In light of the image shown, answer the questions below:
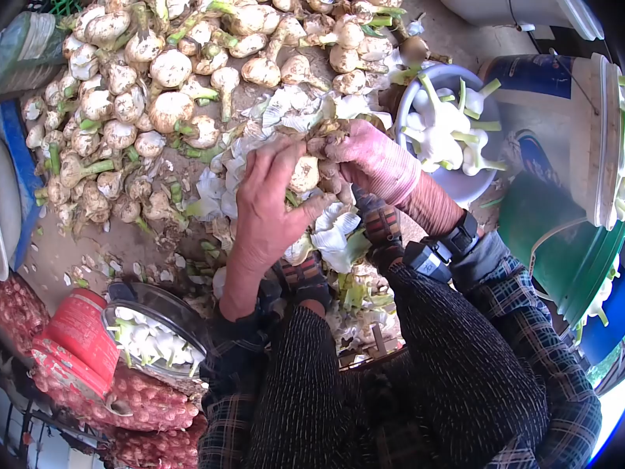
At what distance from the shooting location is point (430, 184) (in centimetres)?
22.2

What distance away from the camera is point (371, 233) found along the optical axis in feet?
1.29

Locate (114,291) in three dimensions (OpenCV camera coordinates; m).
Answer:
(-0.411, 0.120, 0.361)

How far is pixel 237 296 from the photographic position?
23.8cm

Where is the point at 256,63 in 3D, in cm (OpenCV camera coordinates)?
(-7.0, -22.3, 24.9)

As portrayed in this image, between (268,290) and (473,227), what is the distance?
0.26 metres

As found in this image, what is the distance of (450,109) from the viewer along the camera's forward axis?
0.29m

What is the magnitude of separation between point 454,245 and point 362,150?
147 mm

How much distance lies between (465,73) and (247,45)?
0.33m

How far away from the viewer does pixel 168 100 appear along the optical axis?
0.22m

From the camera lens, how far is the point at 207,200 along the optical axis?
0.33 metres

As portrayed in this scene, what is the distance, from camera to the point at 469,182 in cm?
37.1

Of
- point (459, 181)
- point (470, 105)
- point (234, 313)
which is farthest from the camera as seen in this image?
point (459, 181)

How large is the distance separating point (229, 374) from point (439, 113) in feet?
1.50

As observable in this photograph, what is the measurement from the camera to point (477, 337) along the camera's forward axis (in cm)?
15.1

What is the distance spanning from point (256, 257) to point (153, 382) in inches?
33.93

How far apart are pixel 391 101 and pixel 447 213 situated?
8.91 inches

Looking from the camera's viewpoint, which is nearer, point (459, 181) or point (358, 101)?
point (358, 101)

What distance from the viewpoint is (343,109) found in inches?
12.33

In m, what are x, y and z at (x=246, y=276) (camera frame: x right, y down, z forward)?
(-0.066, 0.042, 0.231)

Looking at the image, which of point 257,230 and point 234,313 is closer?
point 257,230

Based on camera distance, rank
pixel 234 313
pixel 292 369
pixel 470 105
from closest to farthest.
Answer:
pixel 292 369
pixel 234 313
pixel 470 105

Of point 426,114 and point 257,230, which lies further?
point 426,114
